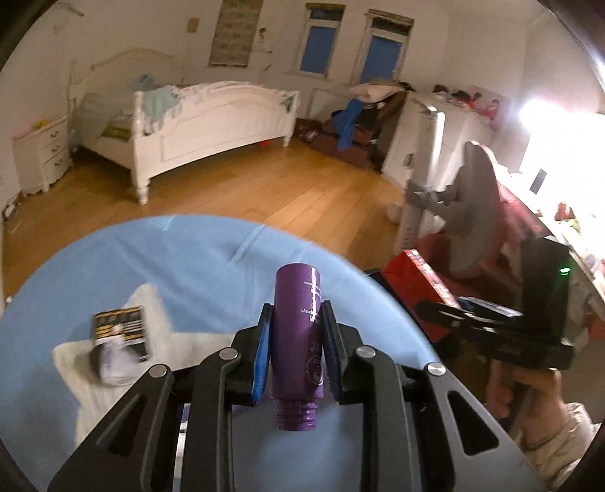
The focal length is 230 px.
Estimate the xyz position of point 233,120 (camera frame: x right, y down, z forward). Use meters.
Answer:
(-0.515, -1.066, 1.620)

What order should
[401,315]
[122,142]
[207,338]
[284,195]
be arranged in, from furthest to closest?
1. [284,195]
2. [122,142]
3. [401,315]
4. [207,338]

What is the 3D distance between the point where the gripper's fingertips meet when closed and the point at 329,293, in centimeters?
13.9

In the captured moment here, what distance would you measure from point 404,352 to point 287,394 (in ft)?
0.618

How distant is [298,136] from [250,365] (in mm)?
3370

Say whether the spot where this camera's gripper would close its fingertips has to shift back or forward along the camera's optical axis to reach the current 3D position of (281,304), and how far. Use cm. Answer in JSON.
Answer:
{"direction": "back", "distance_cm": 2.2}

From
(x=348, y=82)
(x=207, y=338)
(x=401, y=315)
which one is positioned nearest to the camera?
(x=207, y=338)

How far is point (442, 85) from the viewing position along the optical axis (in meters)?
1.844

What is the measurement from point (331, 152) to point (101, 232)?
273.9 centimetres

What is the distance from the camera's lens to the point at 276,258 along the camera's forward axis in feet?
0.943

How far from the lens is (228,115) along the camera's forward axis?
152.6cm

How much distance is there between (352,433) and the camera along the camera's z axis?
5.91 inches

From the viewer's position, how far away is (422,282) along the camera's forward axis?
17.3 centimetres

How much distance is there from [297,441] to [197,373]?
0.458ft

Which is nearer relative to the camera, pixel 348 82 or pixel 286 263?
pixel 286 263

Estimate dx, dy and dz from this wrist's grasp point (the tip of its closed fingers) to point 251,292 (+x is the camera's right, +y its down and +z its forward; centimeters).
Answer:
(-4.9, 0.8, 11.5)

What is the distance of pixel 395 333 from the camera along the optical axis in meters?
0.237

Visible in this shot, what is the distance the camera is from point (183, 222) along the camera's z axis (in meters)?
0.295

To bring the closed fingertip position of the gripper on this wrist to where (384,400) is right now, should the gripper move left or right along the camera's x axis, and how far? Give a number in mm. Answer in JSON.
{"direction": "right", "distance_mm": 24}

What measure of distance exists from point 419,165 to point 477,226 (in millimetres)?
265

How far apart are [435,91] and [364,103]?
933 millimetres

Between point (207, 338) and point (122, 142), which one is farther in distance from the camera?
point (122, 142)

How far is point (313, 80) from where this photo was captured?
9.291 ft

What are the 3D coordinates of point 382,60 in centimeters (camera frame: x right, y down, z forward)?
(120.0, -270.5, 227.2)

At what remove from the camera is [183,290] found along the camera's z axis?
0.224 meters

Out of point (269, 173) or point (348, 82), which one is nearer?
point (269, 173)

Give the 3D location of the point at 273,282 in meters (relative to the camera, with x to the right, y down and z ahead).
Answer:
(-0.027, 0.033, 0.261)
